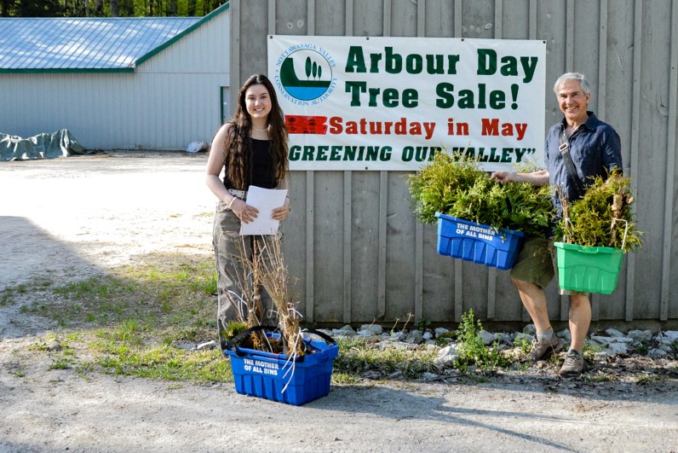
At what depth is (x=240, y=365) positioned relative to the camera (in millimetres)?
5401

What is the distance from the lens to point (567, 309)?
285 inches

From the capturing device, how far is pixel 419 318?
7.19 metres

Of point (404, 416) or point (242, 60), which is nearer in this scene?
point (404, 416)

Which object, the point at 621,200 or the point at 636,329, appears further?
the point at 636,329

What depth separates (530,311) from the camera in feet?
20.1

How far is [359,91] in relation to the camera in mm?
7033

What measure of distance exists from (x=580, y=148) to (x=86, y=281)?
16.4ft

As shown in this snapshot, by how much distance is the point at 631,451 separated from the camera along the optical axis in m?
4.41

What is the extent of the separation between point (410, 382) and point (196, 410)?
1.51 meters

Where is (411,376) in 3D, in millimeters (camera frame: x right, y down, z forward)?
(505, 1040, 5924)

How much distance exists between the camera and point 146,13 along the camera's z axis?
185 ft

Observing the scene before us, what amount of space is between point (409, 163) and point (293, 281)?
4.49 feet

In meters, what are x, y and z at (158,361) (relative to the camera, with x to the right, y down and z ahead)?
(-1.31, 0.98, 6.22)

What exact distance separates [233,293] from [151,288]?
8.22 ft

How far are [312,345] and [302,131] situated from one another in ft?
7.26

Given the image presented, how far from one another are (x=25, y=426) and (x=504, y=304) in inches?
159

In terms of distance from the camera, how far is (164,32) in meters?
31.9

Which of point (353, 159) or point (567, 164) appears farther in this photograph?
point (353, 159)

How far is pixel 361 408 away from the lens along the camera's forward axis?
5.18 m

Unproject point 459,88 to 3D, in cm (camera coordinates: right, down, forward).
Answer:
(100, -114, 705)
